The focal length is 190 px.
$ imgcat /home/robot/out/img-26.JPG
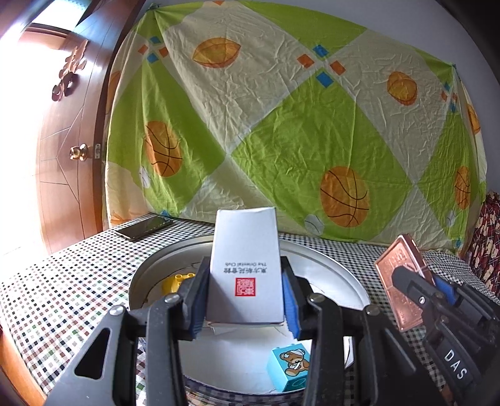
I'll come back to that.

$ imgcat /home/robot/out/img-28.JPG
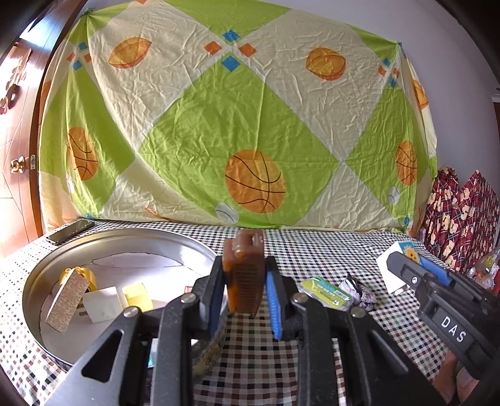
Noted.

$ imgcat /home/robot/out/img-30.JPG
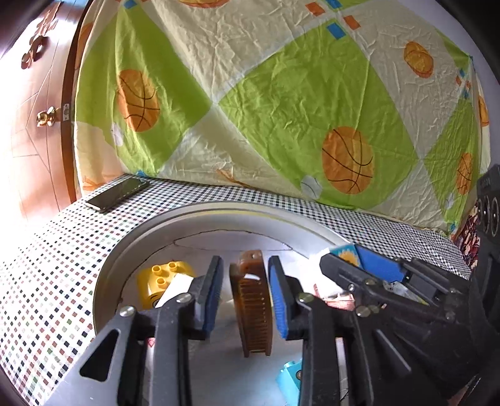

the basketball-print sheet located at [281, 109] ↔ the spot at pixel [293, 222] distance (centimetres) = 24.2
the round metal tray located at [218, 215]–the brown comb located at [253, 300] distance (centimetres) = 16.5
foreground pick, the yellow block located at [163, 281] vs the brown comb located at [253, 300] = brown comb
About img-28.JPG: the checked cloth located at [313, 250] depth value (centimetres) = 42.0
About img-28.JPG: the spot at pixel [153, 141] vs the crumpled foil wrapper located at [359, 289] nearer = crumpled foil wrapper located at [359, 289]
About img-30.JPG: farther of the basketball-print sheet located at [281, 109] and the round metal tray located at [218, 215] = basketball-print sheet
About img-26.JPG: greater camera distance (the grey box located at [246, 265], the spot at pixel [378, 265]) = spot at pixel [378, 265]
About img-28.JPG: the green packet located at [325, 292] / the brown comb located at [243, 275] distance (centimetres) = 18.6
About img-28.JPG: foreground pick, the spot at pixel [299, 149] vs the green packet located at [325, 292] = green packet located at [325, 292]
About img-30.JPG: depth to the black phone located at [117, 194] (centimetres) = 34.5
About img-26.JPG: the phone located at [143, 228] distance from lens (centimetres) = 43.6
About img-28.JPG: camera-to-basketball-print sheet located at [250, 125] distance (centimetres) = 42.2
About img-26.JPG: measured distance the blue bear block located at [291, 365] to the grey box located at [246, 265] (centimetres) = 10.4
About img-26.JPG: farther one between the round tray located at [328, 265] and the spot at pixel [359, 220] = spot at pixel [359, 220]
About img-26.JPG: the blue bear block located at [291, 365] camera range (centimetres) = 11.7
